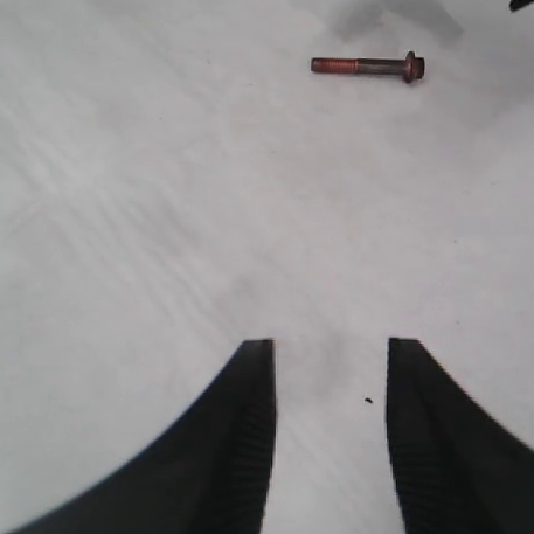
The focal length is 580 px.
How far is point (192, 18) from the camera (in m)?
0.37
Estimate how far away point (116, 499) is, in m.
0.07
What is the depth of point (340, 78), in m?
0.37
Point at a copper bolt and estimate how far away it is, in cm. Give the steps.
Pixel: (410, 67)
Endpoints: (318, 73), (424, 66)
Size in pixels = sqrt((424 - 318)^2 + (73 - 66)^2) = 106 px
True size: about 6.8 cm
Depth = focal length * true size / size in pixels = 580 * 6.8 / 106 = 37.2 cm
